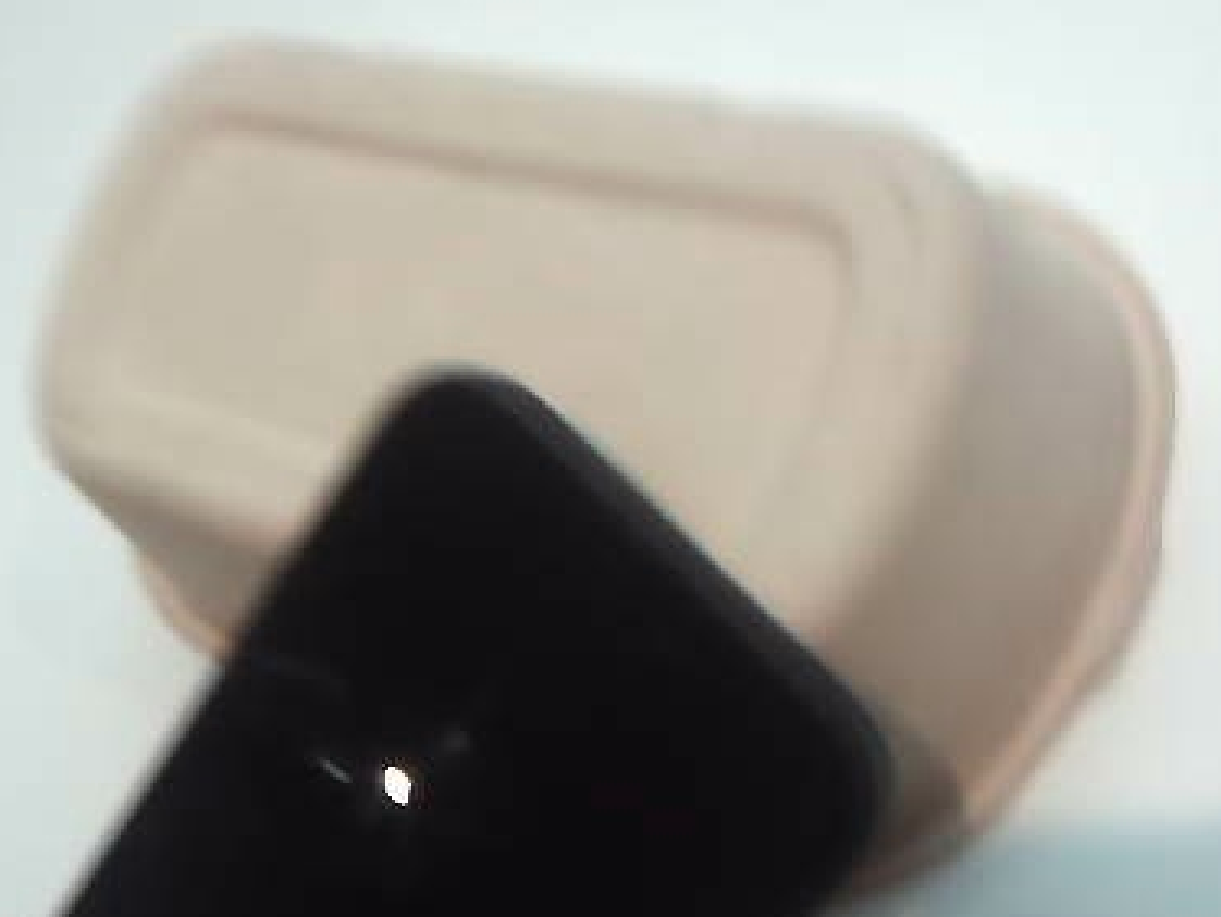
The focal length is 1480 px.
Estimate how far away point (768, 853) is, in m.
0.17
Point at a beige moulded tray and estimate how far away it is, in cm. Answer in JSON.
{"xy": [873, 370], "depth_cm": 18.4}
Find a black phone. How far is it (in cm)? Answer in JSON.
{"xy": [510, 791], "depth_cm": 18.8}
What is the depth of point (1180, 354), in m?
0.22
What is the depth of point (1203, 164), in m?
0.22
